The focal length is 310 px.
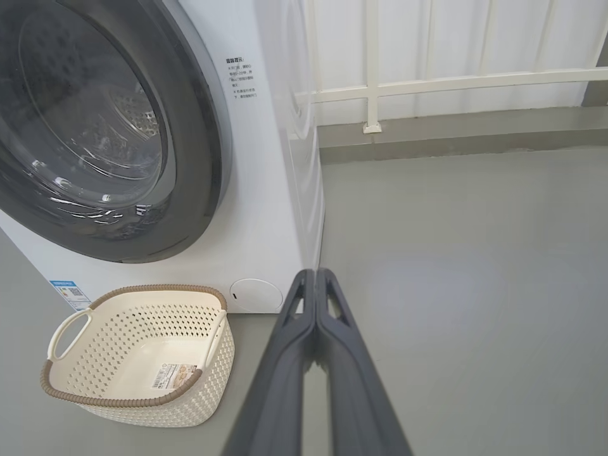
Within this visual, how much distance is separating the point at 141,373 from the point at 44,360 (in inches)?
9.81

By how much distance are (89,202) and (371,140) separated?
3.090ft

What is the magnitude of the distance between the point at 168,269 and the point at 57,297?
456 mm

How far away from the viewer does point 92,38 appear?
1.186ft

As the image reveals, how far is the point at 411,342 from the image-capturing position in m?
0.566

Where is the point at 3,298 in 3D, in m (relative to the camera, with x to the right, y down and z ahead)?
(-0.817, 0.192, 0.828)

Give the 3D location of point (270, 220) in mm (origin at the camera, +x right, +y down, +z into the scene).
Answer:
(-52, -12, 487)

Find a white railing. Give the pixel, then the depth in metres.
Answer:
[470, 82], 1.080 metres

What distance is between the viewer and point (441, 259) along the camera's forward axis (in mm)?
729

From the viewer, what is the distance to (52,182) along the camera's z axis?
500 millimetres

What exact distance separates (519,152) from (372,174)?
52.7cm

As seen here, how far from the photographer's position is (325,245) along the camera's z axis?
2.718ft

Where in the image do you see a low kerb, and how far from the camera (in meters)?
(501, 135), 1.082 meters

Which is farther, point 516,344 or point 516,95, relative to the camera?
point 516,95

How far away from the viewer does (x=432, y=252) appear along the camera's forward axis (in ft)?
2.465

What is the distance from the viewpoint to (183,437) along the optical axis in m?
0.489

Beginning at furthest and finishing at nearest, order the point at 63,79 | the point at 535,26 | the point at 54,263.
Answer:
1. the point at 535,26
2. the point at 54,263
3. the point at 63,79

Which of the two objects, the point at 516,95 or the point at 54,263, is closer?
the point at 54,263

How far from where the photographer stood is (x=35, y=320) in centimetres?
75.3
